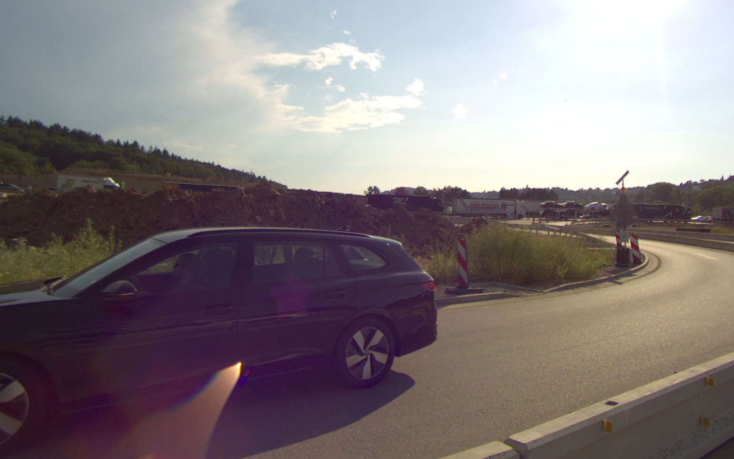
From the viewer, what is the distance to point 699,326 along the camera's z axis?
23.3ft

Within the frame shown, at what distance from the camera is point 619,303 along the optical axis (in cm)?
929

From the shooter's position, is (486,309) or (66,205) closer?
(486,309)

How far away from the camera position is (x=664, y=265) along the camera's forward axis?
57.6 feet

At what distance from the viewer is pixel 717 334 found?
6.61 meters

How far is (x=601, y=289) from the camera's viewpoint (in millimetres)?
11170

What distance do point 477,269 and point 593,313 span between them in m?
4.79

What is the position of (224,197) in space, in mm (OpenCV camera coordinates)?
(-5474, -1191, 18002)

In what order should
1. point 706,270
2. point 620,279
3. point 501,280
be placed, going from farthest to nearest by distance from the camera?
1. point 706,270
2. point 620,279
3. point 501,280

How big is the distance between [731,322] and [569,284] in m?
4.73

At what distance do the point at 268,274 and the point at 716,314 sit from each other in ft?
26.3

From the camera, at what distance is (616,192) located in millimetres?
19368

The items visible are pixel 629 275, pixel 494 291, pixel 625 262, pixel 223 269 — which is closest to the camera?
pixel 223 269

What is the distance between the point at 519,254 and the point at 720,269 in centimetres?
882

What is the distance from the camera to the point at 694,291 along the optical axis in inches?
429

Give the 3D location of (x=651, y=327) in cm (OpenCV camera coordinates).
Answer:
(429, 141, 707)

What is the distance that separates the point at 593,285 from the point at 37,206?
60.9 ft

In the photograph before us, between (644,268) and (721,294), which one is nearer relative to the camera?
(721,294)

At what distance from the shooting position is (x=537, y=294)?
10365mm

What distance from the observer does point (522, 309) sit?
8490 millimetres

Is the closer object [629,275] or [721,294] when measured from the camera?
[721,294]

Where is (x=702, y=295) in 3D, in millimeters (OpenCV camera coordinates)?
(7339, 1386, 10249)

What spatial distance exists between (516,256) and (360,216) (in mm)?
7279
